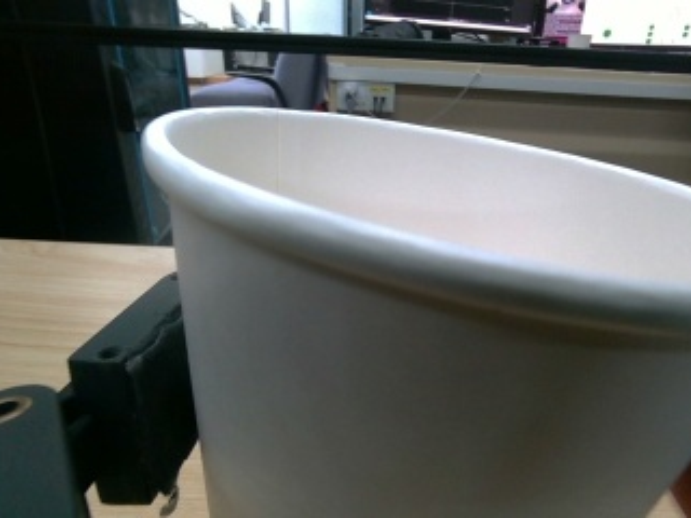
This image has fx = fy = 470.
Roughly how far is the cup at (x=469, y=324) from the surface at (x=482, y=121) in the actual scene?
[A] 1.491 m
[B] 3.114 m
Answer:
A
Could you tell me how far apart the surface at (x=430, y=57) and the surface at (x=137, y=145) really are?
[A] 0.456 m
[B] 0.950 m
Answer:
B
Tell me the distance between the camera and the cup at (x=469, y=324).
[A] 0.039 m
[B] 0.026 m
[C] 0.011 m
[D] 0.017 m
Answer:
A
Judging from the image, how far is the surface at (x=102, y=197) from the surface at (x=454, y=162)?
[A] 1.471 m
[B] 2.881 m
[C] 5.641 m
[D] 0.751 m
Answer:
A
